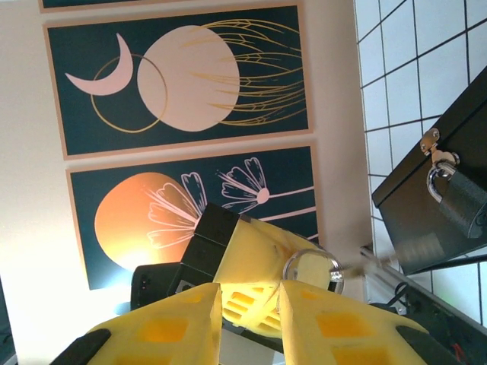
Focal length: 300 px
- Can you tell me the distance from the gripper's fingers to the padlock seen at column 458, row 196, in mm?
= 160
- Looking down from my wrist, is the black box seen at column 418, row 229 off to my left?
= No.
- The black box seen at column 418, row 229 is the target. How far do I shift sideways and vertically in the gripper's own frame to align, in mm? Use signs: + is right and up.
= (143, -70)
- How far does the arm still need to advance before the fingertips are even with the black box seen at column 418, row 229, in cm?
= 13.7
